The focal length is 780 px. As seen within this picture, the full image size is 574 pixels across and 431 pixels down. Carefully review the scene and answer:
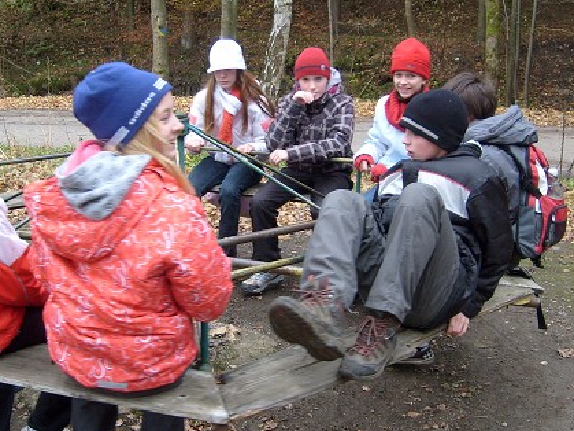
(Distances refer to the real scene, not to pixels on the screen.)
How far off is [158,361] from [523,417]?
2.15 m

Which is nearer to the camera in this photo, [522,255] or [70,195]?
[70,195]

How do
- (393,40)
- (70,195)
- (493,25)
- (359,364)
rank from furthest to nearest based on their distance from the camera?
(393,40)
(493,25)
(359,364)
(70,195)

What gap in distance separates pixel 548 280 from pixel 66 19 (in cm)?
2713

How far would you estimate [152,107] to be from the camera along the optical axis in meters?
2.44

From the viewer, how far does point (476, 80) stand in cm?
415

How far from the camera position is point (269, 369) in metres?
2.97

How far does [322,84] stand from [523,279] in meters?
1.82

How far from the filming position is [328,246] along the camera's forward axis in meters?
3.04

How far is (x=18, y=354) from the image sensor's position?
115 inches

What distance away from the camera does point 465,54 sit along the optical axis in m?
25.4

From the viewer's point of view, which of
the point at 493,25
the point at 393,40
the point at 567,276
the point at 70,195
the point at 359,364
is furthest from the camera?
the point at 393,40

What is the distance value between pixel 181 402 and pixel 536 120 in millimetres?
16507

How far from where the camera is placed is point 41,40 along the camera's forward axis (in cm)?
2845

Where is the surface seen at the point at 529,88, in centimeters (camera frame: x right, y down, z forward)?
(776, -406, 2526)

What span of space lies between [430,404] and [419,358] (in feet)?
1.39

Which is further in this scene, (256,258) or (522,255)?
(256,258)

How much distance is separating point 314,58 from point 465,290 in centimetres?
219

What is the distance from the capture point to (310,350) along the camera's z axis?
2.80 m

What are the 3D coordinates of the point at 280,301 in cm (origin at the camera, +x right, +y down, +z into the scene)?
(-2, 29, 260)

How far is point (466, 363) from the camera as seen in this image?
451 cm

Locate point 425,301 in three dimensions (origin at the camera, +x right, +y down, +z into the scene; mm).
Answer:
(569, 352, 3230)

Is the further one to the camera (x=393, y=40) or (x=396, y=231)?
(x=393, y=40)
